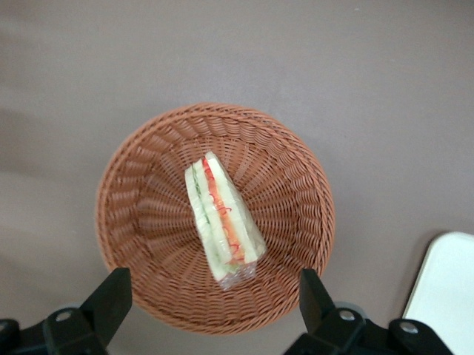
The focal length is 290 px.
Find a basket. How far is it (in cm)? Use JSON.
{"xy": [148, 132], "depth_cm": 33.1}
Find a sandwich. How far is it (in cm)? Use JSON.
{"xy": [222, 222], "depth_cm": 29.8}
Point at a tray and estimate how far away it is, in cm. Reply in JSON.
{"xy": [448, 295], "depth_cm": 40.8}
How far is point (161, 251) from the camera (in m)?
0.400
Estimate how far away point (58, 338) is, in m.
0.092
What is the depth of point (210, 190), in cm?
32.1
